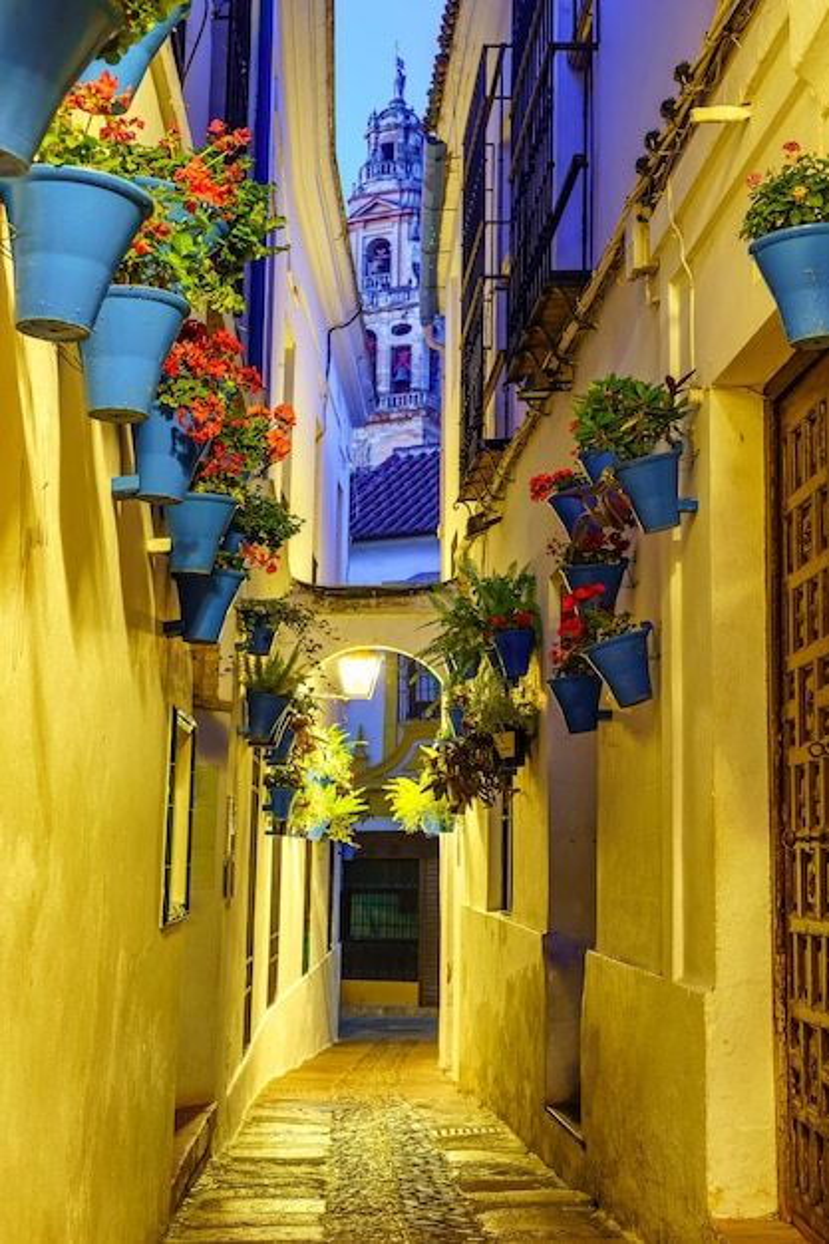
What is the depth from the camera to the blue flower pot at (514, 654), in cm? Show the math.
Edges: (516, 627), (516, 682)
Physical size parallel to the image plane ≈ 34.4 cm
Size in pixels = 682 - 627 = 55 px
Focal length ≈ 1500 px
Depth = focal length × physical size / size in pixels = 1500 × 34.4 / 55 = 938.2 cm
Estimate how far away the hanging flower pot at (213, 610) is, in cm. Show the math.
Edges: (215, 568), (215, 644)
Physical size parallel to the image plane ≈ 30.6 cm
Size in pixels = 644 - 568 = 76 px
Depth = focal length × physical size / size in pixels = 1500 × 30.6 / 76 = 603.9 cm
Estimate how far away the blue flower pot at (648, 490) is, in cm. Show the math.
Edges: (652, 453), (652, 533)
Physical size parallel to the image plane ≈ 30.1 cm
Size in pixels = 533 - 453 = 80 px
Depth = focal length × physical size / size in pixels = 1500 × 30.1 / 80 = 564.4 cm
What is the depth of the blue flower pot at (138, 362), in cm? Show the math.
Edges: (153, 288), (102, 421)
Physical size parallel to the image plane ≈ 36.7 cm
Size in pixels = √((153 - 102)² + (421 - 288)²) = 142 px
Depth = focal length × physical size / size in pixels = 1500 × 36.7 / 142 = 387.7 cm
